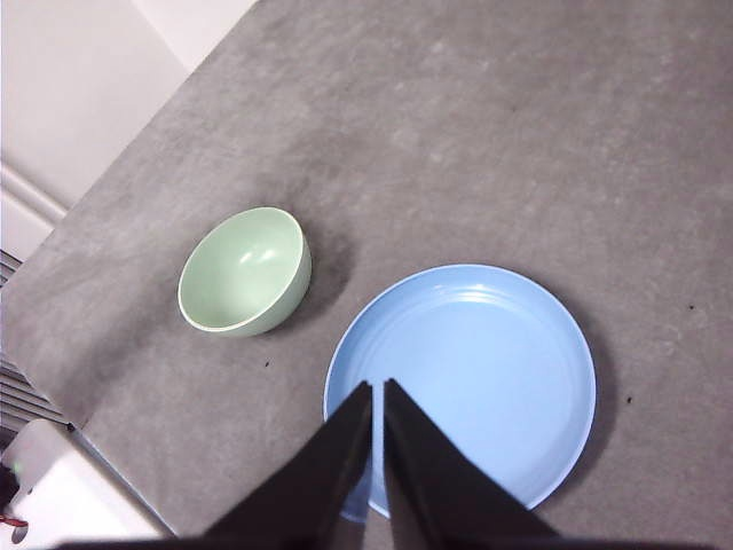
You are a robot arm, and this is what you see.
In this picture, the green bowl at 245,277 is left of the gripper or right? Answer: left
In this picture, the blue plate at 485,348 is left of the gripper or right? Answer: right
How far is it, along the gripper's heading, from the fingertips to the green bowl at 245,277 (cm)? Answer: 40.4
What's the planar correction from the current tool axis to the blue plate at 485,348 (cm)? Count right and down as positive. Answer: (8.5, 12.8)
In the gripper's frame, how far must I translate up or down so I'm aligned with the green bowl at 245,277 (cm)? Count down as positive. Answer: 13.0
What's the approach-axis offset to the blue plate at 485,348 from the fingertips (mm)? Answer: 249
